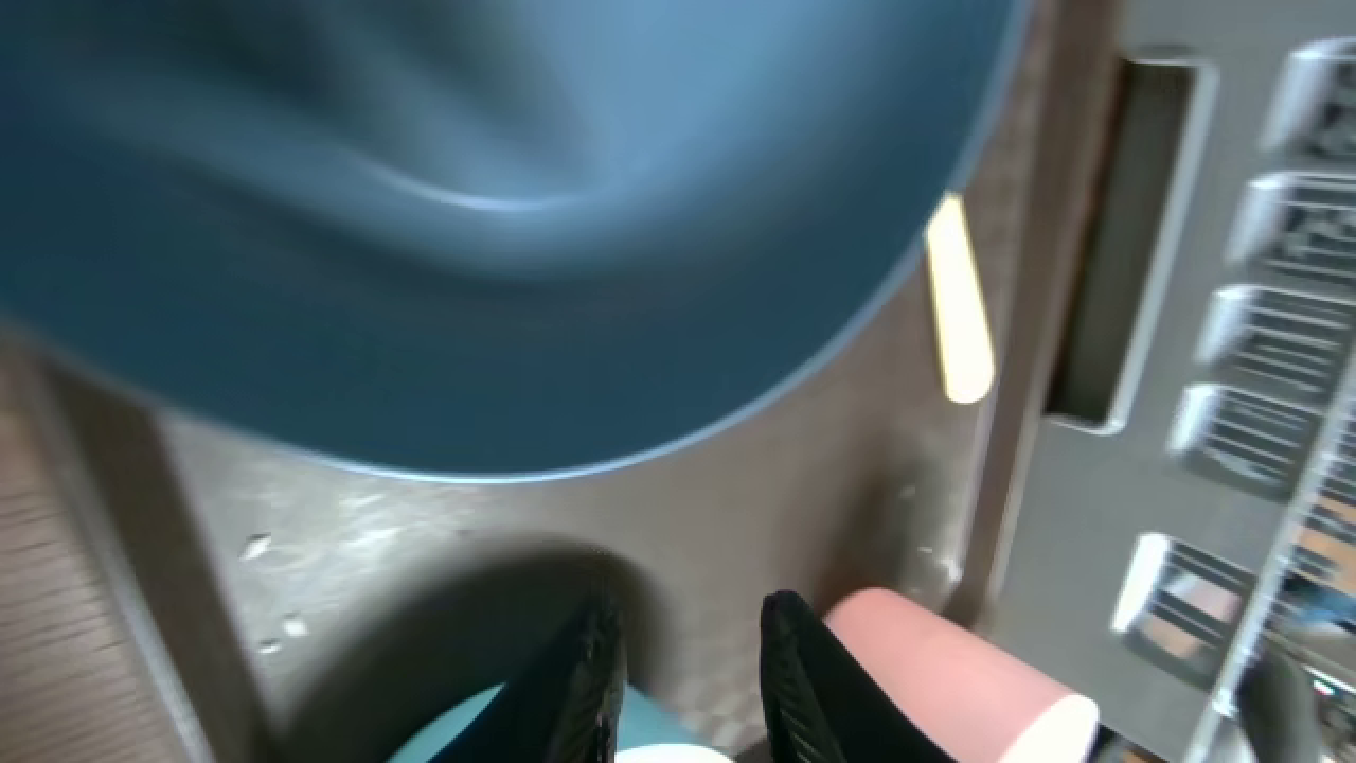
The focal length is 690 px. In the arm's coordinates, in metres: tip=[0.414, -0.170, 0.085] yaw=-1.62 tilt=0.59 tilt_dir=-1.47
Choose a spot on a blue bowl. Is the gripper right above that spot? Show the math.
Blue bowl: pixel (490, 193)
Spot straight below the gripper: (473, 409)
Gap right in the image ≈ 0.008 m
Gap up in the image ≈ 0.049 m
Image right, in the arm's axes = (cos(yaw), sin(yaw)) = (cos(-1.62), sin(-1.62)) = (-0.049, -0.999)
Image up, in the arm's axes = (-sin(yaw), cos(yaw)) = (0.999, -0.049)
Move = gap right × image right + gap up × image up = 0.008 × (-0.049, -0.999) + 0.049 × (0.999, -0.049) = (0.049, -0.010) m
Target = tip + move = (0.414, -0.170) + (0.049, -0.010) = (0.463, -0.180) m
Distance to move = √(0.049² + (-0.010)²) = 0.050 m
Lined up (within 0.02 m)? 0.050 ≥ 0.02, so no
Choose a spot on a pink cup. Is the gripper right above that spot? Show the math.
Pink cup: pixel (954, 679)
Spot straight below the gripper: (473, 409)
Gap right in the image ≈ 0.134 m
Gap up in the image ≈ -0.110 m
Image right, in the arm's axes = (cos(yaw), sin(yaw)) = (cos(-1.62), sin(-1.62)) = (-0.049, -0.999)
Image up, in the arm's axes = (-sin(yaw), cos(yaw)) = (0.999, -0.049)
Move = gap right × image right + gap up × image up = 0.134 × (-0.049, -0.999) + (-0.110) × (0.999, -0.049) = (-0.116, -0.128) m
Target = tip + move = (0.414, -0.170) + (-0.116, -0.128) = (0.298, -0.298) m
Distance to move = √((-0.116)² + (-0.128)²) = 0.173 m
Lined up (within 0.02 m)? 0.173 ≥ 0.02, so no
